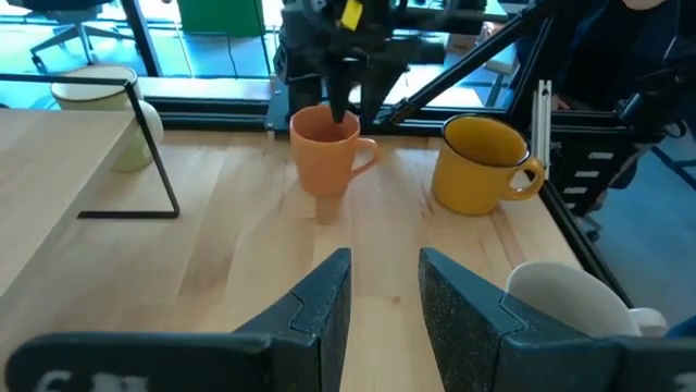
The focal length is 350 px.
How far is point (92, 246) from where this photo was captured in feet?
1.342

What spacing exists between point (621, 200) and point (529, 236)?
183.6 cm

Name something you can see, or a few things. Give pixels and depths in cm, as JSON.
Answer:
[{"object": "orange mug", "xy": [325, 149], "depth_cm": 42.2}]

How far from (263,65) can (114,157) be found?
2.450 metres

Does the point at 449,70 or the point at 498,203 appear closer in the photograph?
the point at 498,203

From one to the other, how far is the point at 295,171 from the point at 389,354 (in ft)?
0.967

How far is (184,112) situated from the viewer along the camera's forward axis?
613mm

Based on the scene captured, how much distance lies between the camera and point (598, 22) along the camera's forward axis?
1103 millimetres

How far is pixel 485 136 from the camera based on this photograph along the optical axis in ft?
1.594

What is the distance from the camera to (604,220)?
5.698 ft

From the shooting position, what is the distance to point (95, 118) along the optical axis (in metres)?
0.336

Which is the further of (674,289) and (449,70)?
(674,289)

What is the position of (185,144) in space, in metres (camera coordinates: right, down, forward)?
(-0.265, -0.088, 0.559)

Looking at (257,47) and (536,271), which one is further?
(257,47)

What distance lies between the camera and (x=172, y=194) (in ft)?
1.399

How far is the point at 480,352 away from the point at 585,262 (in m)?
0.467

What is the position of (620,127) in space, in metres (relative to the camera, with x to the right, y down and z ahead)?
(0.496, -0.132, 0.641)

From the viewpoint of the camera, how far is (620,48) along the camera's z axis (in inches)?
43.68
